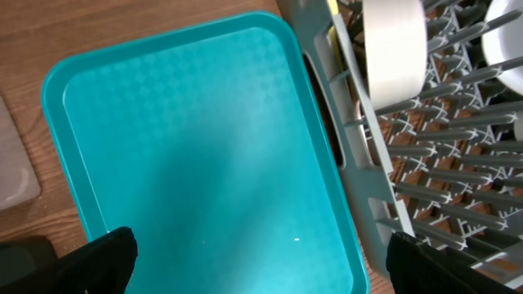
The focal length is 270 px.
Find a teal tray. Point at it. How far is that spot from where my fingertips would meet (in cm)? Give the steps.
Where the fingertips would meet: pixel (259, 241), depth ≈ 9.5 cm
Teal tray: pixel (181, 109), depth ≈ 32.3 cm
Ahead = object depth - fingertip depth = 32.3 - 9.5 = 22.8 cm
Right of the fingertips ≈ -9.8 cm
Down from the fingertips ≈ -8.1 cm
Distance = sqrt(ahead^2 + right^2 + down^2) = sqrt(22.8^2 + (-9.8)^2 + (-8.1)^2) = 26.1 cm
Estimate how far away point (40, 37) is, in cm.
30.5
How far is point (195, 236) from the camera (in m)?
0.326
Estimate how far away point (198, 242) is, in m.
0.326
